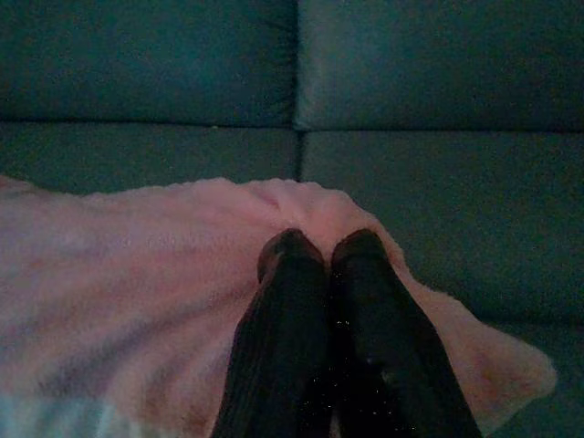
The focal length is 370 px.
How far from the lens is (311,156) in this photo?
0.456 metres

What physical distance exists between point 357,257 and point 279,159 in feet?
1.261

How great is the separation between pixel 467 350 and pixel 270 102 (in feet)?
1.583

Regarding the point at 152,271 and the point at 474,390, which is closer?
the point at 474,390

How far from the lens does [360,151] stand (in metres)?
0.461

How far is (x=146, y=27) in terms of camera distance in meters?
0.484

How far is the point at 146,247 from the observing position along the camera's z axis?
4.44 inches

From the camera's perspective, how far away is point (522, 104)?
488 millimetres

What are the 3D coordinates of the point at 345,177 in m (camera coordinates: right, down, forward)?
(0.061, -0.042, 0.417)

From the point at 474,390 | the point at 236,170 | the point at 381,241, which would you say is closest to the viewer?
the point at 474,390

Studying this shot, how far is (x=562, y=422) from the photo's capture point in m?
0.219

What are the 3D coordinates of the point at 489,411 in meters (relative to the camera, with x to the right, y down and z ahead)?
(0.042, 0.042, 0.078)

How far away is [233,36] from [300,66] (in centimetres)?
9.8

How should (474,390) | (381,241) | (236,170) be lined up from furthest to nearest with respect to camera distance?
(236,170), (381,241), (474,390)

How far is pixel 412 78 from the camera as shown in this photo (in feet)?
1.579

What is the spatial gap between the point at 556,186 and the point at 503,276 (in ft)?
0.549

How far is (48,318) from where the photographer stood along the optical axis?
0.095m

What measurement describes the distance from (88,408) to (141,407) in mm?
14

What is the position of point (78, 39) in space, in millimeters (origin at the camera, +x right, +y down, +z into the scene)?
(-281, -232, 489)

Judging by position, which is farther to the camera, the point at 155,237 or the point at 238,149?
the point at 238,149

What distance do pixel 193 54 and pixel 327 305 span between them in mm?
503

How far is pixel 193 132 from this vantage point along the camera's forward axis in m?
0.495

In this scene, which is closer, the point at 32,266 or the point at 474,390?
the point at 474,390
